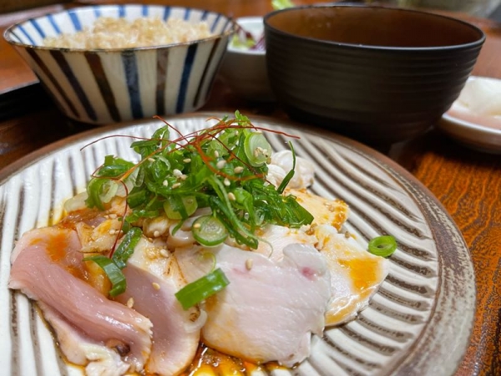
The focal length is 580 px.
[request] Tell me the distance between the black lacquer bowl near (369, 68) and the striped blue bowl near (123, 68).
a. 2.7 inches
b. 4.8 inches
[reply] b.
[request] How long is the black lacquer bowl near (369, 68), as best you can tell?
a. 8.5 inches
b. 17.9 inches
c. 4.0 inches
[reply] c.
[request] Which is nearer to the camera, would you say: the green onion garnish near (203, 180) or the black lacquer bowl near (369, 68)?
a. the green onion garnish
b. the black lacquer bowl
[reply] a.
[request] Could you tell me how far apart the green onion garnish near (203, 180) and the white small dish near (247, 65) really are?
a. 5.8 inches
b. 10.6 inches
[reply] a.
